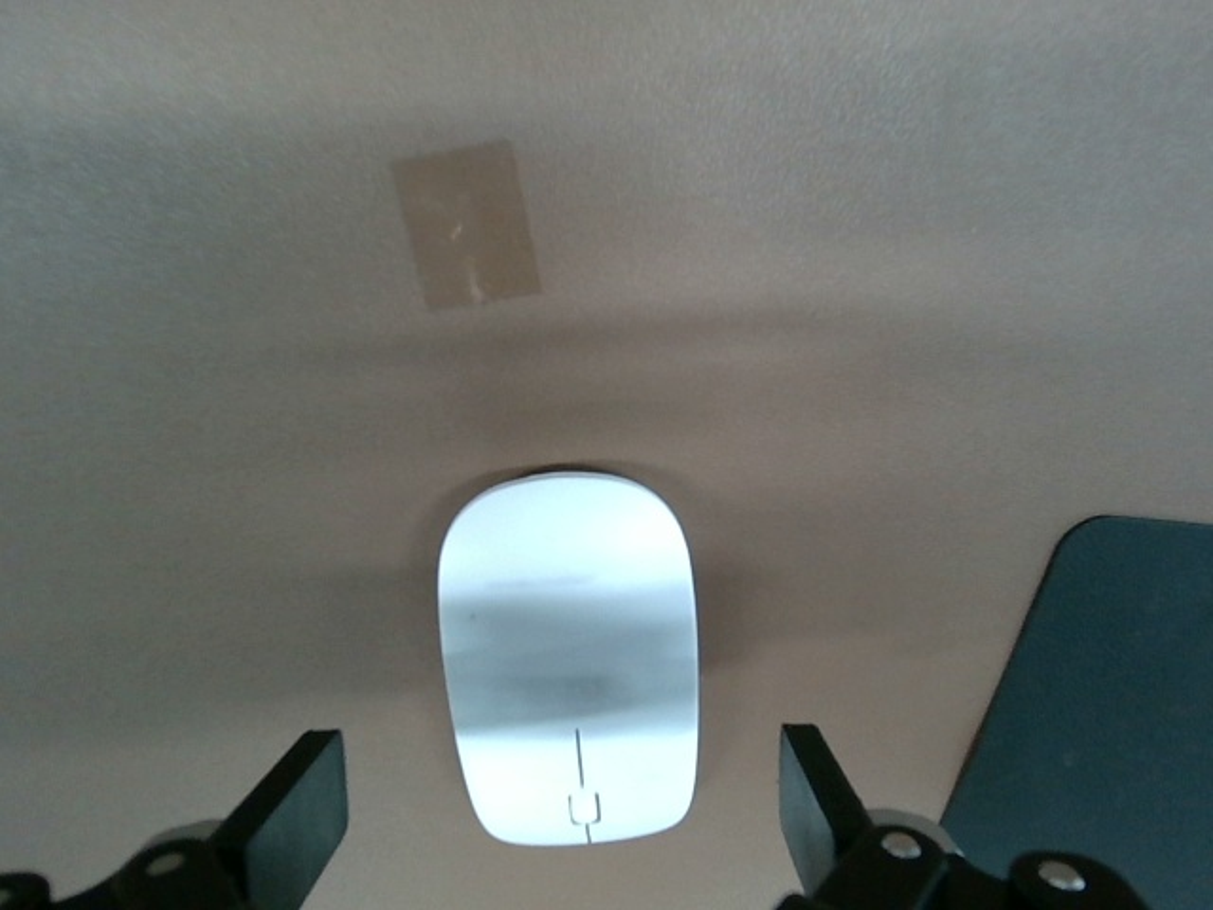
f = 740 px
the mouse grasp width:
6.0 cm
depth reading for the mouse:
17.3 cm
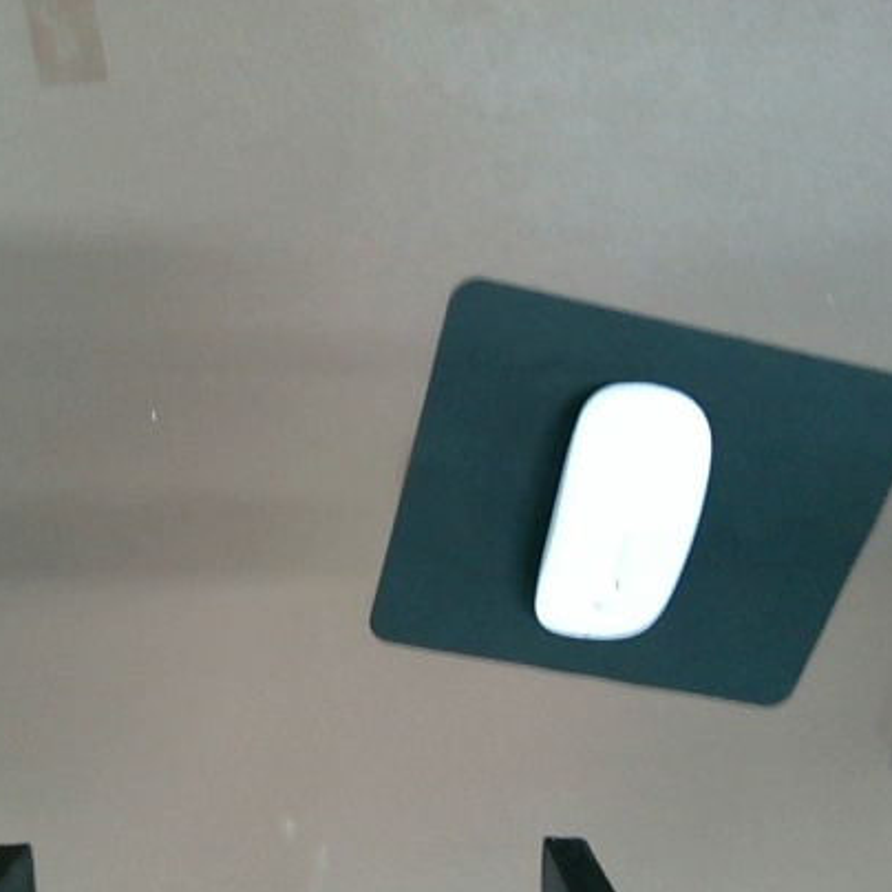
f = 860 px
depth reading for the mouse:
34.7 cm
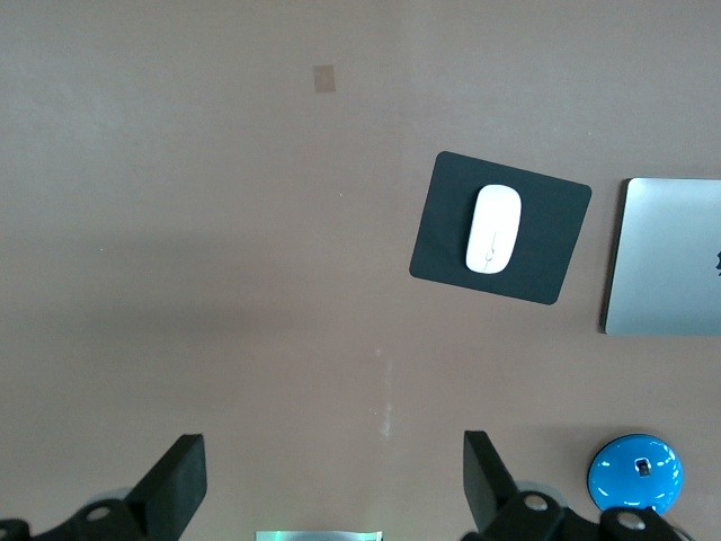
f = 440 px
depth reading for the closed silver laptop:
57.4 cm
